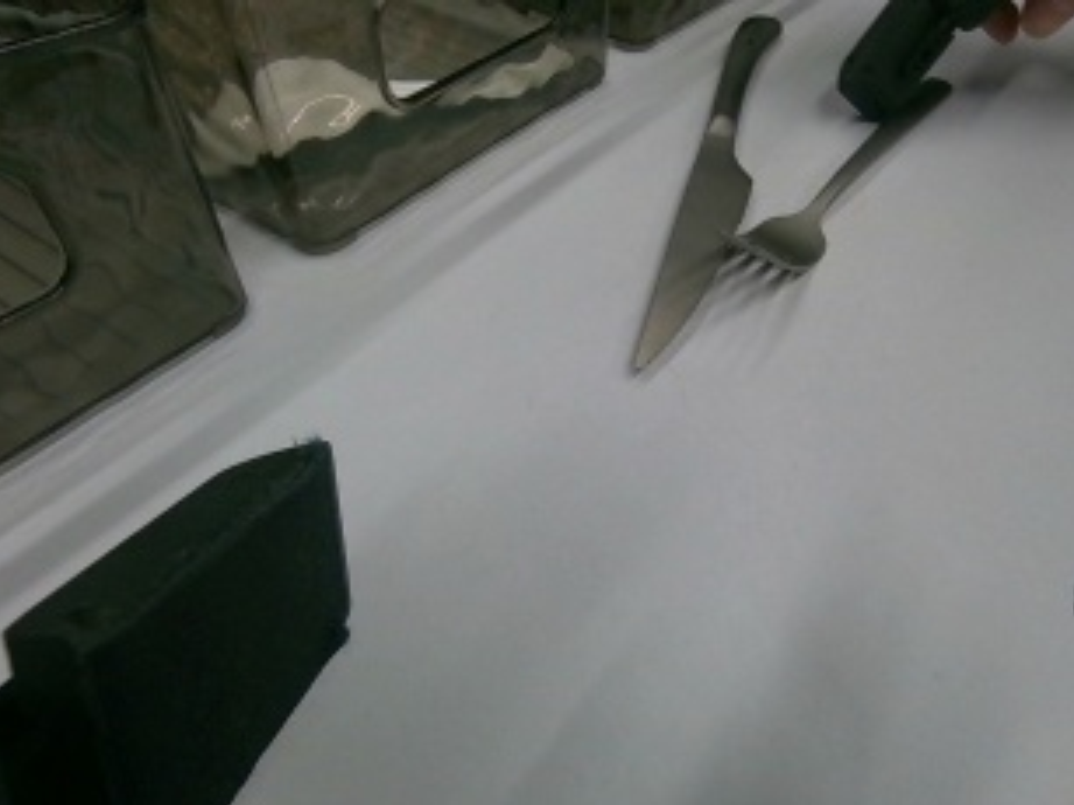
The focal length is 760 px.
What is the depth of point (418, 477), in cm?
17.4
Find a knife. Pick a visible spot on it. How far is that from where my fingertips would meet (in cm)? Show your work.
Where the fingertips would meet: at (708, 470), depth ≈ 11.4 cm
Knife: at (718, 187), depth ≈ 25.4 cm
Forward = object depth − fingertip depth = 25.4 − 11.4 = 14.0 cm
Right of the fingertips ≈ 1.5 cm
Down from the fingertips ≈ -8.6 cm
Distance = √(forward² + right² + down²) = √(14.0² + 1.5² + (-8.6)²) = 16.5 cm
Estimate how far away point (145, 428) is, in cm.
17.6
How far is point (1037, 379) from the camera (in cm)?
21.0
